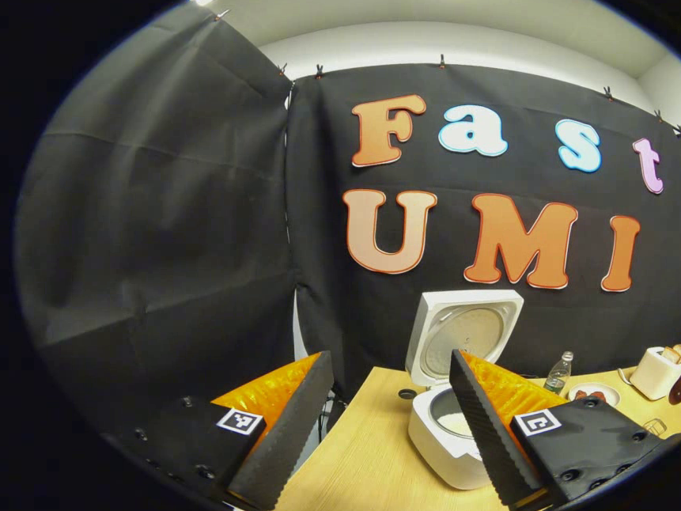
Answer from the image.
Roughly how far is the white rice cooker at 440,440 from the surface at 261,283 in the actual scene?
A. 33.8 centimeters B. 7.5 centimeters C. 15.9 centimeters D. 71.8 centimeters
D.
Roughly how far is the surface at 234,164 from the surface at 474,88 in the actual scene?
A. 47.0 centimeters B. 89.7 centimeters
B.
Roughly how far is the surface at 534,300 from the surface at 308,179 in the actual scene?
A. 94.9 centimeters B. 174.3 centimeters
A.
